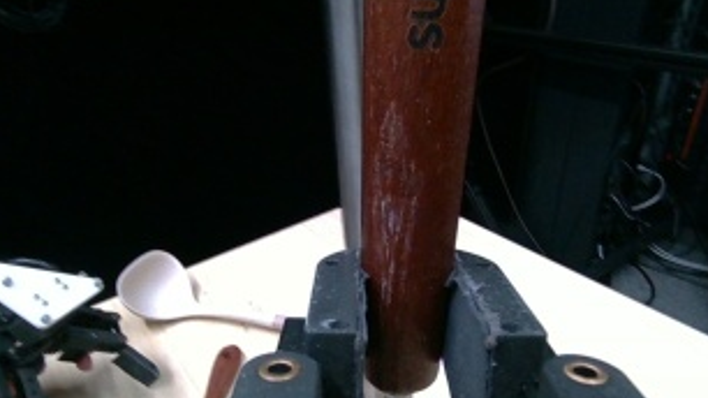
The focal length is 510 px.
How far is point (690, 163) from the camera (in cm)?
165.0
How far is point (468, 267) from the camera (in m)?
0.094
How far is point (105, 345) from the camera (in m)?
0.422
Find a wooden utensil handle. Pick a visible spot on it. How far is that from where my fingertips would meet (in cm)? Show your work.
Where the fingertips would meet: at (393, 281), depth ≈ 11.2 cm
Wooden utensil handle: at (424, 8), depth ≈ 6.8 cm
Forward = object depth - fingertip depth = 6.8 - 11.2 = -4.4 cm
Right of the fingertips ≈ 0.1 cm
Down from the fingertips ≈ -4.0 cm
Total distance = sqrt(forward^2 + right^2 + down^2) = sqrt((-4.4)^2 + 0.1^2 + (-4.0)^2) = 5.9 cm
